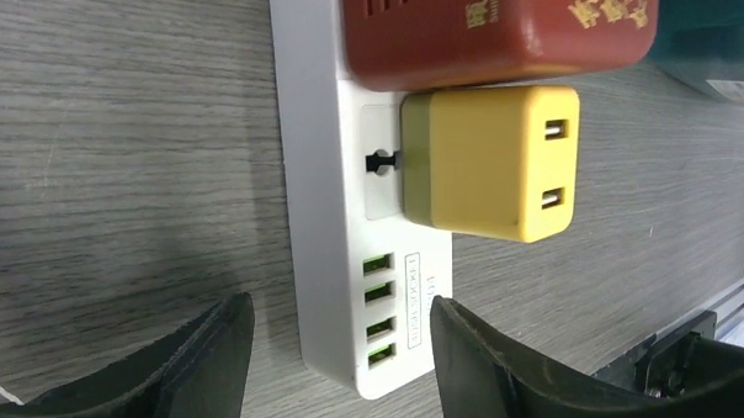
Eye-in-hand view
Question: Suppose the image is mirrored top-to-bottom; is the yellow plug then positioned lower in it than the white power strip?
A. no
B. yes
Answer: B

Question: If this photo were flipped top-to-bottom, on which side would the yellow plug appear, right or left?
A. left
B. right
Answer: B

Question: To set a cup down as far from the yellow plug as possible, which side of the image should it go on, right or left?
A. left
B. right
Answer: A

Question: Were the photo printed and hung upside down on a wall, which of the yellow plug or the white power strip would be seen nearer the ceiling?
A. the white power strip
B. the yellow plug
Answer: A

